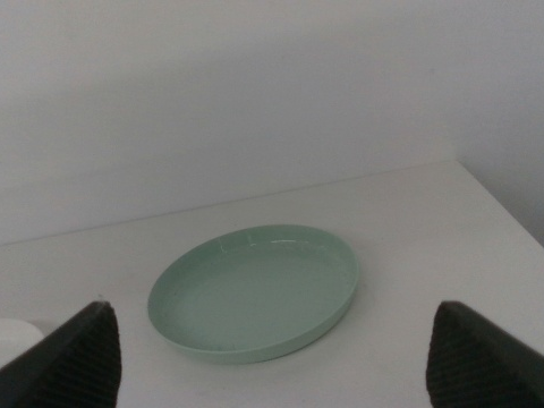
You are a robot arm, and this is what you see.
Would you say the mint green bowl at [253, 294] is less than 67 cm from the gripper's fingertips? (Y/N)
Y
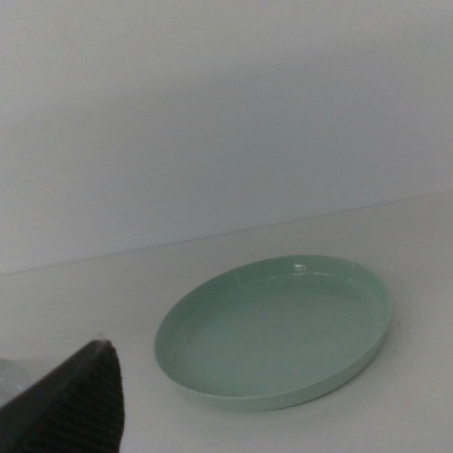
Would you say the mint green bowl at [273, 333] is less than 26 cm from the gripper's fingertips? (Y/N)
N
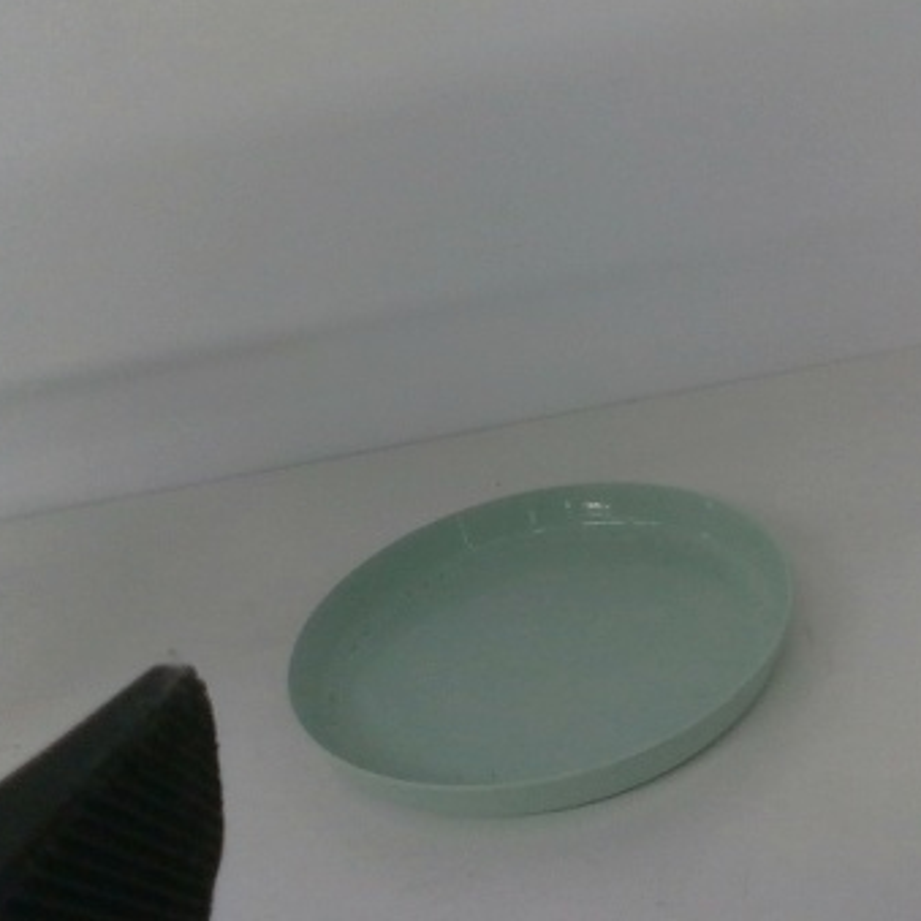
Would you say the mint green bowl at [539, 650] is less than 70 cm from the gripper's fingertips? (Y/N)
Y
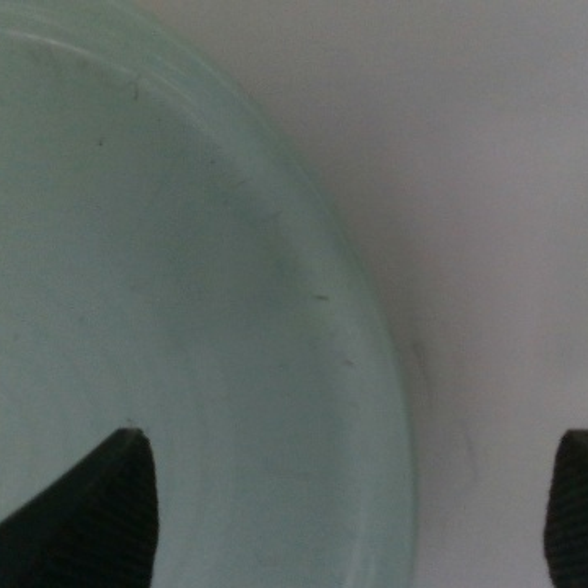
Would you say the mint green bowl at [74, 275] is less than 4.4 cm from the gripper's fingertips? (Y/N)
N
